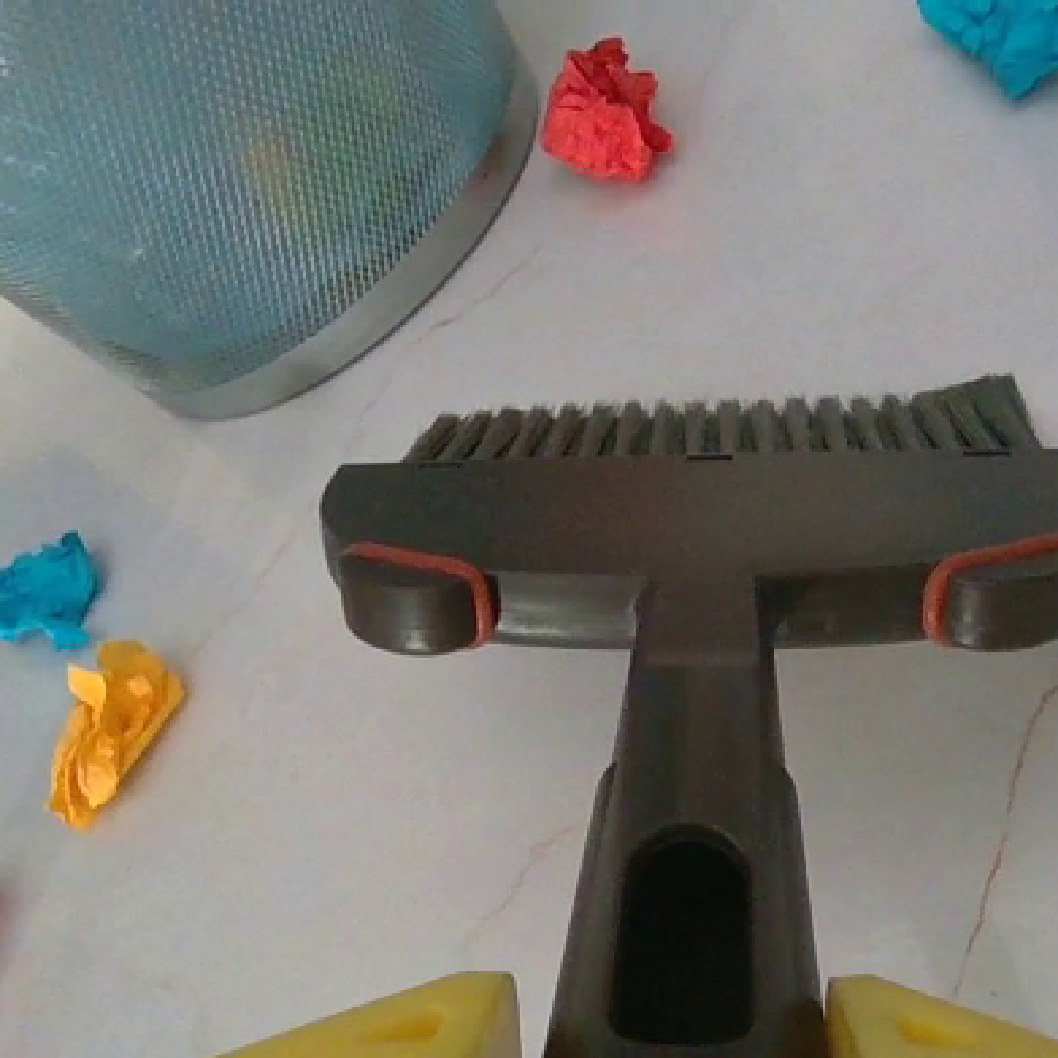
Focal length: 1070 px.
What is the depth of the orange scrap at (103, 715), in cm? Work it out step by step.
True span ~ 5.2 cm
Edges: (52, 787), (152, 649)
Span in the image = sqrt((152 - 52)**2 + (787 - 649)**2) = 170 px
Distance from the camera = focal length * true span / span in the image = 1070 * 5.2 / 170 = 32.7 cm
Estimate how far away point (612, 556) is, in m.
0.17
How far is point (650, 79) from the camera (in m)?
0.35
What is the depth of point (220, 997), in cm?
27.9
